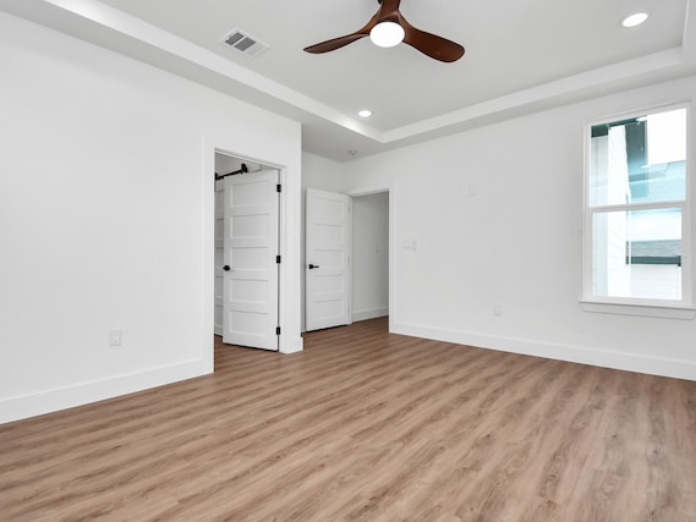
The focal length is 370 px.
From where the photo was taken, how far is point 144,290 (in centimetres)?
315

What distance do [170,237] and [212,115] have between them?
4.18 feet

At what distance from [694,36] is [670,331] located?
2447mm

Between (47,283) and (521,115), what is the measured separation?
190 inches

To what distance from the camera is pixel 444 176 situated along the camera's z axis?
4946mm

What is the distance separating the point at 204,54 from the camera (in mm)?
3192

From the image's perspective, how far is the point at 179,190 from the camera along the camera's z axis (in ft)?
11.1

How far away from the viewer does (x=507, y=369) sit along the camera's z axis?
11.9 ft

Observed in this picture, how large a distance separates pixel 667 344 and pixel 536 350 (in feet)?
3.75

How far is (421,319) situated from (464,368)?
1.52 meters

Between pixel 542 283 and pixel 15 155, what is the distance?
4835 mm

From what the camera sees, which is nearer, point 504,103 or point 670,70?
point 670,70

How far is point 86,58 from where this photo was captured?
2.85 meters

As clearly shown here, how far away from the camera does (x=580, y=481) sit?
5.92ft

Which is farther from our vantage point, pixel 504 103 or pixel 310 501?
pixel 504 103

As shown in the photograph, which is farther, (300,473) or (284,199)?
(284,199)

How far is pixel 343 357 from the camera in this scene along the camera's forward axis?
4095mm

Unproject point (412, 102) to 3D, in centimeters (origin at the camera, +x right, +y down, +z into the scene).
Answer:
(75, -183, 423)

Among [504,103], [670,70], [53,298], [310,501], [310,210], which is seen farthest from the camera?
[310,210]

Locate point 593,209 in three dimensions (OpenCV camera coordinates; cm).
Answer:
(256, -53, 379)

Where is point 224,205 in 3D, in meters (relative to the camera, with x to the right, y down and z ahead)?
(-1.63, -0.73, 4.87)

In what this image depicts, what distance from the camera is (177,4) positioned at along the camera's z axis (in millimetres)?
2643

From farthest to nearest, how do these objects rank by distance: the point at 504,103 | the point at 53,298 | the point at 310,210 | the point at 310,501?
1. the point at 310,210
2. the point at 504,103
3. the point at 53,298
4. the point at 310,501
